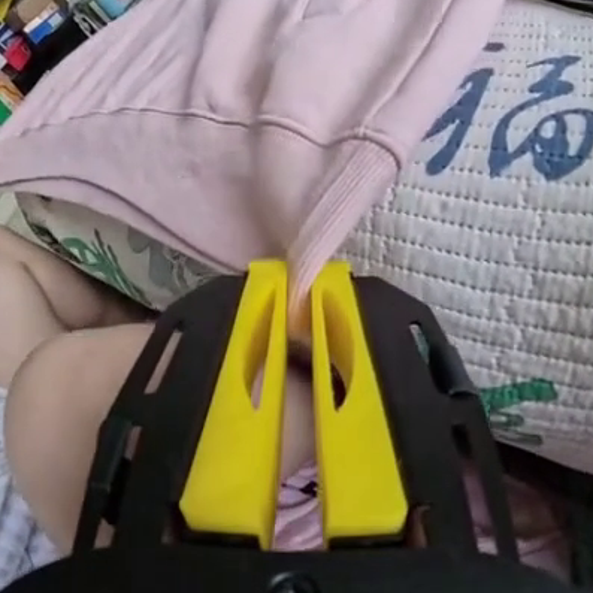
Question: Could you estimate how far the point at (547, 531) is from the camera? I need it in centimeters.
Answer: ~34.0 cm

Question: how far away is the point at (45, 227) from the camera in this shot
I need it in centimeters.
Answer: ~56.8 cm

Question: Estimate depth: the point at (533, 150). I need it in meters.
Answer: ~0.194 m

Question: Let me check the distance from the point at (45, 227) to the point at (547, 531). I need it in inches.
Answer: ~29.6 in

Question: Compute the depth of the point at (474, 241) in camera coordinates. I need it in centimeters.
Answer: ~20.8 cm

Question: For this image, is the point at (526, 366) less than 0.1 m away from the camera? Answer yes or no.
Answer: no

